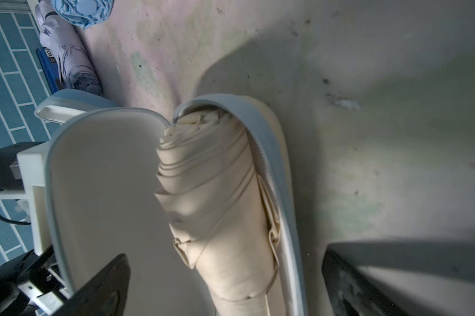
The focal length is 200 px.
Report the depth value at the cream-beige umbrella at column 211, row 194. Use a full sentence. The camera depth at the cream-beige umbrella at column 211, row 194 is 8.1cm.
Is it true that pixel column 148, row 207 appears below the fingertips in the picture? No.
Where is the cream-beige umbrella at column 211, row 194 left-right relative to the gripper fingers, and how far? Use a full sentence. To line the gripper up with the cream-beige umbrella at column 211, row 194, it needs to move 0.5cm left.
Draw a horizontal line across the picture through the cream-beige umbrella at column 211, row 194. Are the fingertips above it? No.
